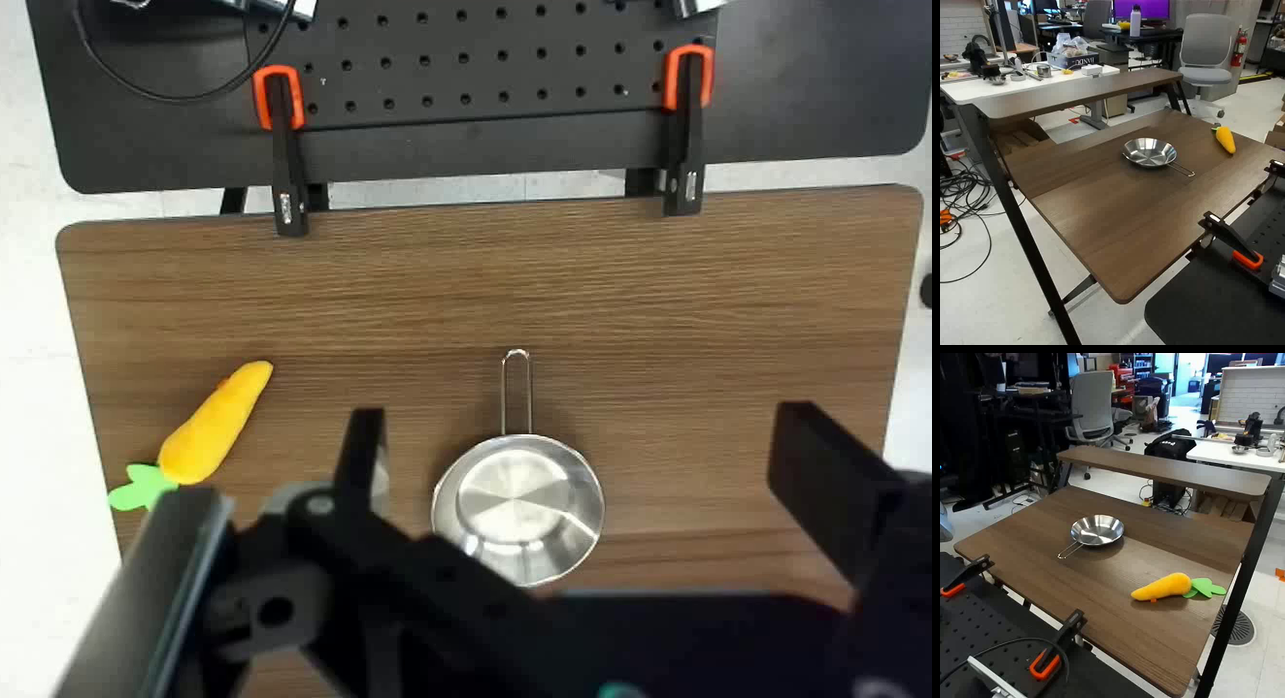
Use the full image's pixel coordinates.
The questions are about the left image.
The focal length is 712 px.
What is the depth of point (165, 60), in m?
0.468
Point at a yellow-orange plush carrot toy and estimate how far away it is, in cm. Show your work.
Pixel: (214, 431)
Edges: (181, 425), (219, 466)
Apparent size = √((219 − 181)² + (466 − 425)²) = 56 px
True size ≈ 4.0 cm
Depth = focal length × true size ÷ apparent size = 712 × 4.0 ÷ 56 = 50.9 cm
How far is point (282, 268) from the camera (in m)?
0.520
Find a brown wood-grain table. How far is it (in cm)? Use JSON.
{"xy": [711, 290], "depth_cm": 53.3}
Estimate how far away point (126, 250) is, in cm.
51.3
